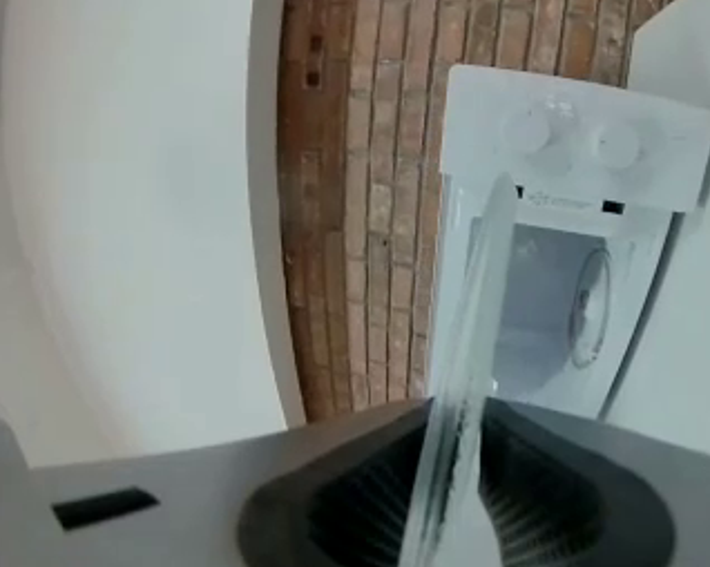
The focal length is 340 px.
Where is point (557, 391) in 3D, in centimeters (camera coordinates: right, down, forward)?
(30.2, 18.1, 45.9)

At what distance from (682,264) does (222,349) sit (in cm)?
99.8

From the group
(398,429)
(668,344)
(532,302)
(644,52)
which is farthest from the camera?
(532,302)

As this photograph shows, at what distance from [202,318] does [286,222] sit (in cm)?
34.5

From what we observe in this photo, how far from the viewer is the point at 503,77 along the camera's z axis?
220 mm

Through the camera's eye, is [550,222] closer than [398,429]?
No

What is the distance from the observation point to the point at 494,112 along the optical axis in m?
0.237

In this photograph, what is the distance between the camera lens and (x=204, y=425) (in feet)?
4.022

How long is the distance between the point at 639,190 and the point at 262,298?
747 millimetres

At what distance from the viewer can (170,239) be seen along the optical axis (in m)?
0.835

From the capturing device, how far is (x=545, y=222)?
11.30 inches

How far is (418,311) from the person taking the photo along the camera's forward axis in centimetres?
79.6

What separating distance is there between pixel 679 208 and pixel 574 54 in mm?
403

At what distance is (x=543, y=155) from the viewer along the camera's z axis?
0.236 metres

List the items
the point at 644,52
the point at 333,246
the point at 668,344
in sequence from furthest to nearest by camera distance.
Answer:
the point at 333,246, the point at 644,52, the point at 668,344

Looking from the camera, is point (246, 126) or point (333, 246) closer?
point (246, 126)

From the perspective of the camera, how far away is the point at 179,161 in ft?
2.353

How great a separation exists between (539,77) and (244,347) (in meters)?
0.870

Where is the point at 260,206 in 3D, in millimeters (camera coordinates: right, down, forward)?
(-203, -157, 720)

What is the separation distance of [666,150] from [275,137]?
27.51 inches

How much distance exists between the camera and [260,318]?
0.820 metres

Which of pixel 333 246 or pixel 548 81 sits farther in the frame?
pixel 333 246

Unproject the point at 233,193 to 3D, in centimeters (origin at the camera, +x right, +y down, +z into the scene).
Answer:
(-25.3, -17.6, 69.1)
